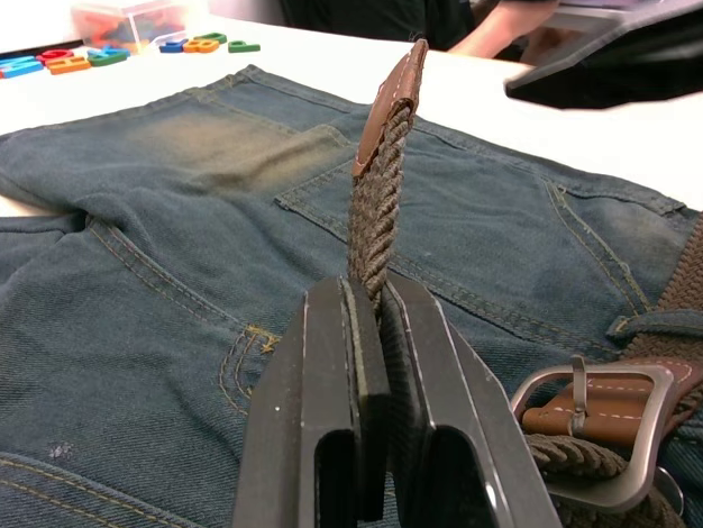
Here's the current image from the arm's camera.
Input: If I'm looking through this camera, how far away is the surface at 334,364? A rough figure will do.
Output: About 6 centimetres.
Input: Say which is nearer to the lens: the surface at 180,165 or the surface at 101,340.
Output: The surface at 101,340 is closest.
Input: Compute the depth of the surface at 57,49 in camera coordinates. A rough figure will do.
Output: It's about 62 centimetres away.
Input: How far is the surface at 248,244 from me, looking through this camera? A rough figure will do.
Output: It's 25 centimetres away.
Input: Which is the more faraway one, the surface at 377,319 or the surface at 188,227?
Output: The surface at 188,227.
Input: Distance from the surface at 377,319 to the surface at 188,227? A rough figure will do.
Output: Around 19 centimetres.
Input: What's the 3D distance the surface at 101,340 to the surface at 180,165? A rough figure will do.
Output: I get 17 centimetres.
